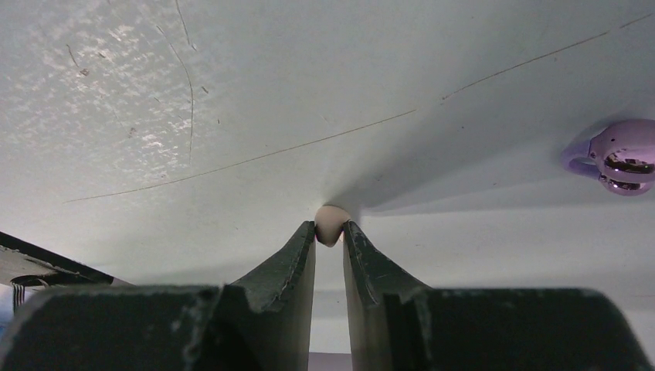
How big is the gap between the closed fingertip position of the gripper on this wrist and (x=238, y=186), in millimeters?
44

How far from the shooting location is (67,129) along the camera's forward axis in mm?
125

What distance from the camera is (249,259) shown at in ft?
0.716

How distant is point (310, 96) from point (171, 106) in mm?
47

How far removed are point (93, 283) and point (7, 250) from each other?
0.070 m

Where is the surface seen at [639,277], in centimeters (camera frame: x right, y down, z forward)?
(16.8, 4.9, 18.0)

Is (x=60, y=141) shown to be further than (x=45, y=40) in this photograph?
Yes

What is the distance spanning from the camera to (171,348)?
0.100ft

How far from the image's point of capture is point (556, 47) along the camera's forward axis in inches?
3.12

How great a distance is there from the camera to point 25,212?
19.5cm

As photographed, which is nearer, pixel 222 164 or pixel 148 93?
pixel 148 93

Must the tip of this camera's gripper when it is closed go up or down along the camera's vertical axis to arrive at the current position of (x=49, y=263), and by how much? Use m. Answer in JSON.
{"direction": "down", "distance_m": 0.045}

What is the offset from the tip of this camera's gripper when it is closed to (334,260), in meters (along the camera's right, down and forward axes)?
(0.003, 0.029, 0.058)

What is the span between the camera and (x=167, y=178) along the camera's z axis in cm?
14.6

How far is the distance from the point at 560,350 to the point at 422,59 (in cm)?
7.4

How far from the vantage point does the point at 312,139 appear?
116 mm

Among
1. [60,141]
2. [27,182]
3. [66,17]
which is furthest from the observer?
[27,182]

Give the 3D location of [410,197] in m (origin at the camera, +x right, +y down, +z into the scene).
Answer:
(0.034, 0.004, 0.139)

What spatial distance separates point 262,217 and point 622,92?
144mm

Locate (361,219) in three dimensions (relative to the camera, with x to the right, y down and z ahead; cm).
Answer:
(1.5, 1.6, 15.9)

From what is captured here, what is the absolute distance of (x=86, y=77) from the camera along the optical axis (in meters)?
0.103

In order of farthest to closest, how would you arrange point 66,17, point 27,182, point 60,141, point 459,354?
point 27,182, point 60,141, point 66,17, point 459,354

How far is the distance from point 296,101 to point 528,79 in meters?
0.065

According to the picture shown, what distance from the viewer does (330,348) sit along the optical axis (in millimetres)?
468

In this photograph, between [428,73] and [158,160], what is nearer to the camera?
[428,73]

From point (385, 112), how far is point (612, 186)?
78 mm

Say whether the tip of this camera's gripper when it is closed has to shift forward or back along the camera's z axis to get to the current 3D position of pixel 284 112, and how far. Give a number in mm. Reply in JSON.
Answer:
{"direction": "back", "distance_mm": 43}
